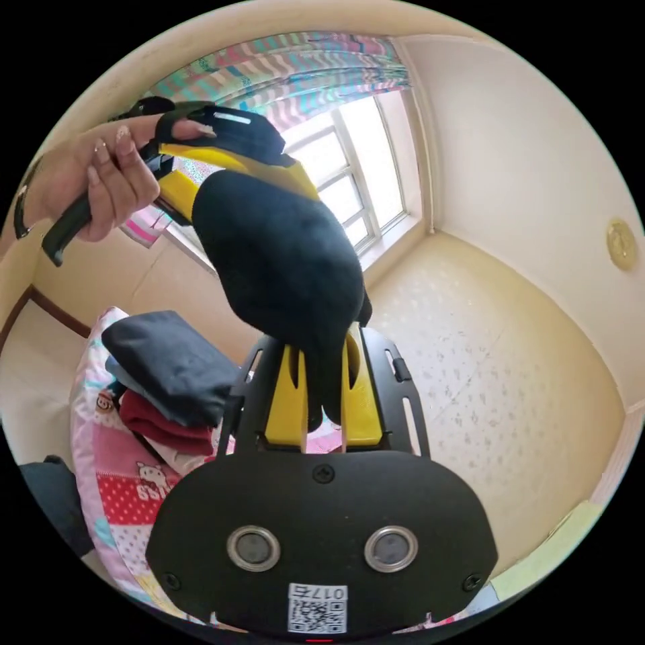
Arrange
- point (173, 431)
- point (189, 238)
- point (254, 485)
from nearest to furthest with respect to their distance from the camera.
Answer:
point (254, 485)
point (173, 431)
point (189, 238)

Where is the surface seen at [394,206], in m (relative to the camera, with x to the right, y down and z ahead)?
(0.860, -1.484, 1.899)

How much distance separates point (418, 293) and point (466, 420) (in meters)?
1.343

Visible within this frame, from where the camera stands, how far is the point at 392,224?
6.493ft

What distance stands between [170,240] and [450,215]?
2815 millimetres

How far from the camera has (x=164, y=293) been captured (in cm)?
91.8

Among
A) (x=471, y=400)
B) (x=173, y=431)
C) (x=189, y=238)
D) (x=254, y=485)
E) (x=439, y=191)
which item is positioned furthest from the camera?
(x=439, y=191)

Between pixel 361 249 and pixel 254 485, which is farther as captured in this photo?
pixel 361 249

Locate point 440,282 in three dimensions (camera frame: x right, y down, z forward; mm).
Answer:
(1284, -515, 1799)

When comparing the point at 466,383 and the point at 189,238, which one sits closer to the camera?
the point at 189,238

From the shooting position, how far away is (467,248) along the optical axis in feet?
5.895

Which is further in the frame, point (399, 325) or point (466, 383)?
point (399, 325)

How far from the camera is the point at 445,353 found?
151.2 centimetres

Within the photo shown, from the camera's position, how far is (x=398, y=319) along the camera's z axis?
185.3 centimetres

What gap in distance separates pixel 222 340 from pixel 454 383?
6.560ft

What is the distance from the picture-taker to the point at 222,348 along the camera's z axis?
141.7 centimetres

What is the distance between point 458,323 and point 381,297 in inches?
34.37

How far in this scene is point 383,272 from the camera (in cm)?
210.3

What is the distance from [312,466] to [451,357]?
185.3cm

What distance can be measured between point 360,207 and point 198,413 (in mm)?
2043

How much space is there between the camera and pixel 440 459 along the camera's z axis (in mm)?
1156

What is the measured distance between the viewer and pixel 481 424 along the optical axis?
3.650 feet

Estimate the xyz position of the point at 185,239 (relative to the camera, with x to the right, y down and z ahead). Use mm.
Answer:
(-841, -545, 880)
